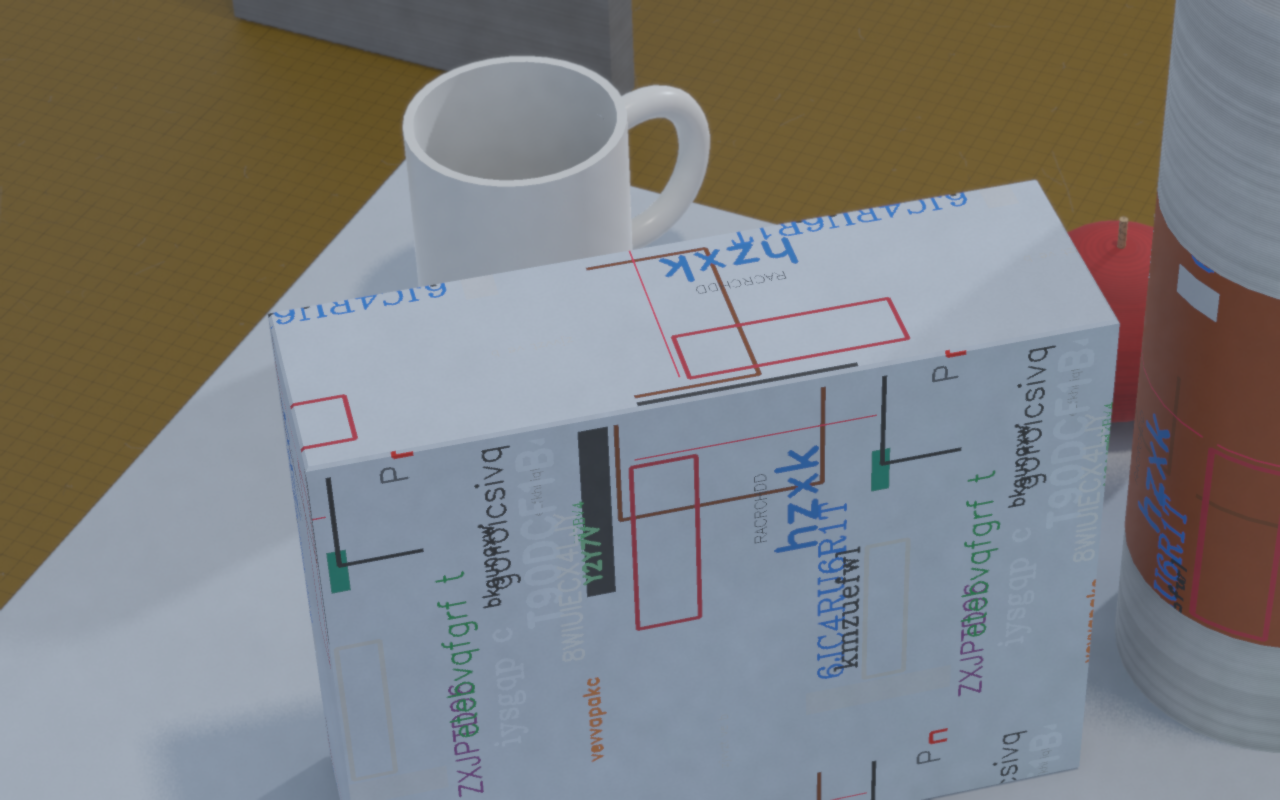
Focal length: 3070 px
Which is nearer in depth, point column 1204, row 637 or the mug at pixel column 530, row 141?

point column 1204, row 637

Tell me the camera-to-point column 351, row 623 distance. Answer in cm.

73.4 centimeters

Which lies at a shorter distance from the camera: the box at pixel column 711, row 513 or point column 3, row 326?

the box at pixel column 711, row 513

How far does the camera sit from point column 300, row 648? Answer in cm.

87.8 centimeters

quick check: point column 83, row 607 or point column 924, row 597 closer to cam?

point column 924, row 597

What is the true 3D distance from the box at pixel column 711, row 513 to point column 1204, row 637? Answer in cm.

16.0 centimeters

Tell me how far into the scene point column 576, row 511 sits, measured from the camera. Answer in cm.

72.9 centimeters

